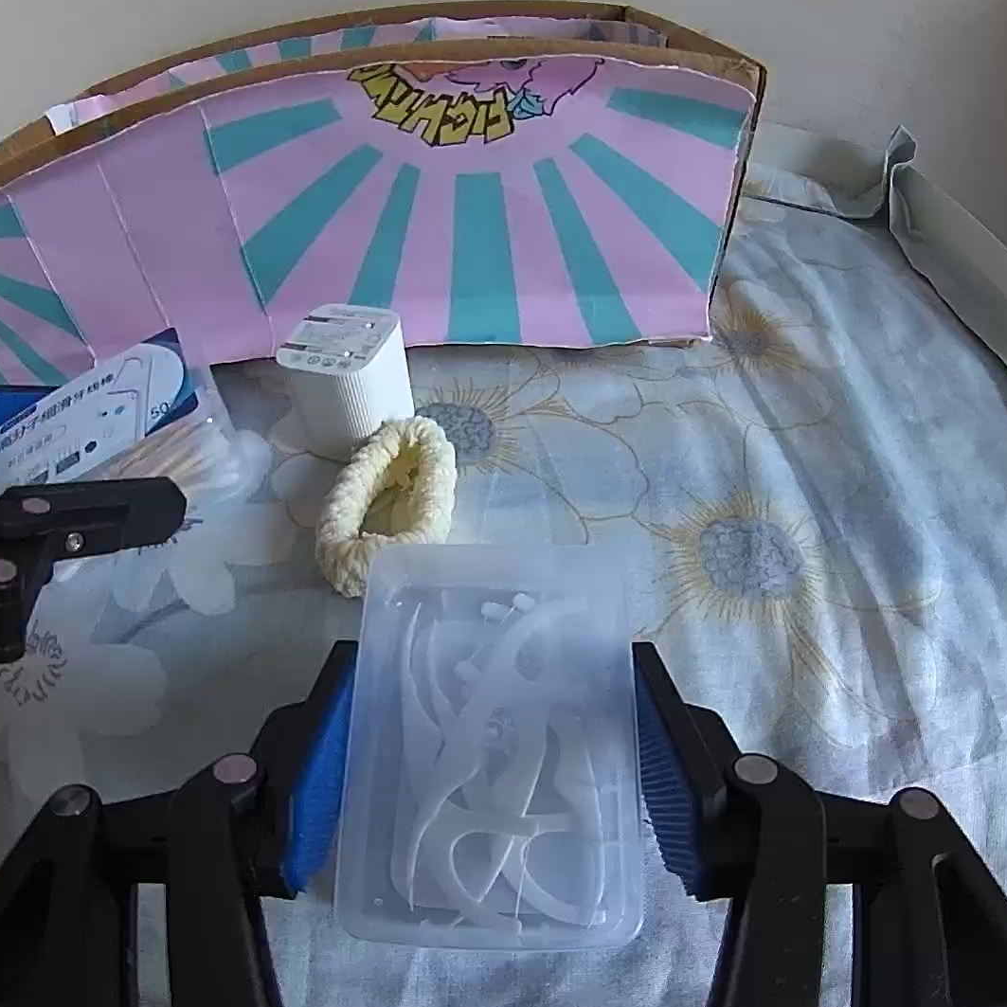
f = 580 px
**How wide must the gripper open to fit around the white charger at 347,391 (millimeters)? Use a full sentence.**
In reality, the white charger at 347,391 is 32 millimeters wide.

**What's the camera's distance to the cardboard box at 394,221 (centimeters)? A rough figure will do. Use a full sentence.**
The distance from the camera to the cardboard box at 394,221 is 15 centimeters.

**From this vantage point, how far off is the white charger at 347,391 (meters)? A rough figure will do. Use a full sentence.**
From where the picture was taken, the white charger at 347,391 is about 0.14 meters away.

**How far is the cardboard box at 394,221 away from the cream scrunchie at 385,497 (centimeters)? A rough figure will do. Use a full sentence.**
The actual distance between the cardboard box at 394,221 and the cream scrunchie at 385,497 is close to 8 centimeters.

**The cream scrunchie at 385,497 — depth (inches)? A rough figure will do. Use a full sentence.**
The depth of the cream scrunchie at 385,497 is 6 inches.

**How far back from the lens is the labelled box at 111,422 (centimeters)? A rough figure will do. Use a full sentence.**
The depth of the labelled box at 111,422 is 14 centimeters.

